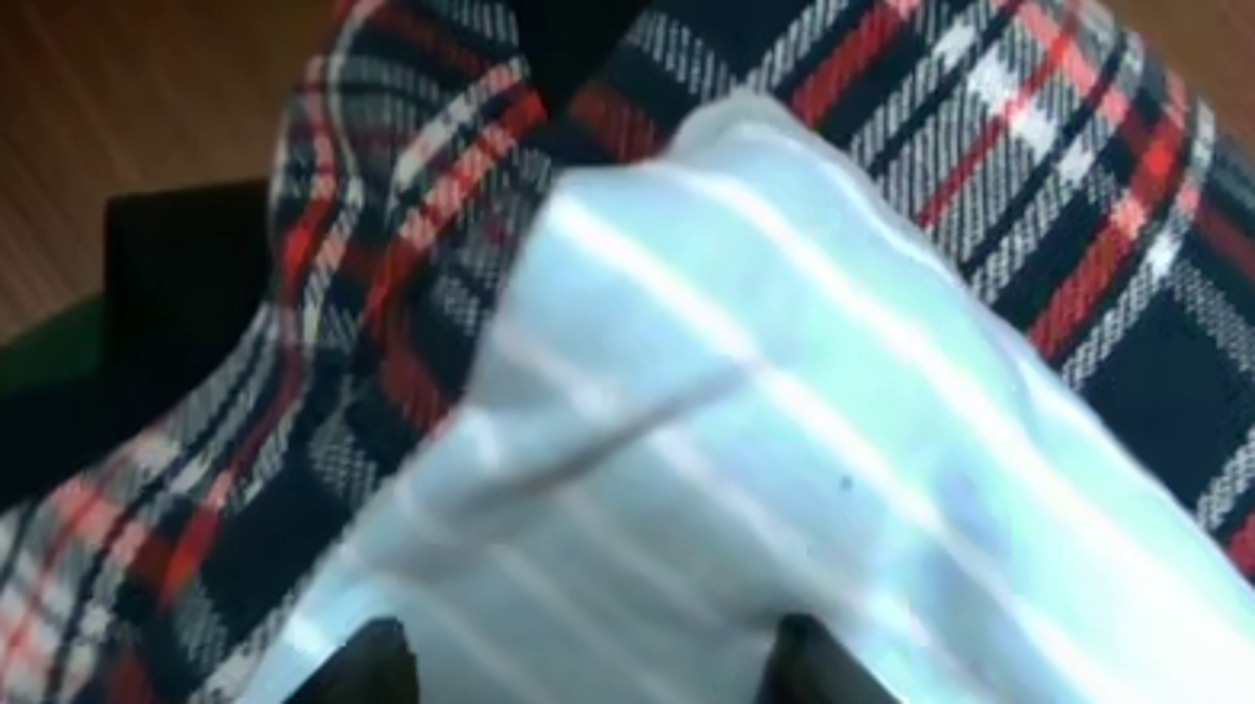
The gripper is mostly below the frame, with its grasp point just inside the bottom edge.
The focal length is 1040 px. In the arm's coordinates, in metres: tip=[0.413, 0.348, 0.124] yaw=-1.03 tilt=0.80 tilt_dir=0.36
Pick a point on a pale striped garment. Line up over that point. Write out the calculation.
Pale striped garment: at (795, 430)
Where the gripper would land: (593, 671)
Error right in the picture ≈ 0.015 m
Error up in the picture ≈ 0.020 m
Picture right, in the arm's axes = (cos(yaw), sin(yaw)) = (cos(-1.03), sin(-1.03)) = (0.515, -0.857)
Picture up, in the arm's axes = (-sin(yaw), cos(yaw)) = (0.857, 0.515)
Move = error right × picture right + error up × picture up = 0.015 × (0.515, -0.857) + 0.020 × (0.857, 0.515) = (0.025, -0.003) m
New position = tip + move = (0.413, 0.348) + (0.025, -0.003) = (0.438, 0.345) m
Distance to move = √(0.025² + (-0.003)²) = 0.025 m
Lined up to begin with (within 0.02 m)? 0.025 ≥ 0.02, so no
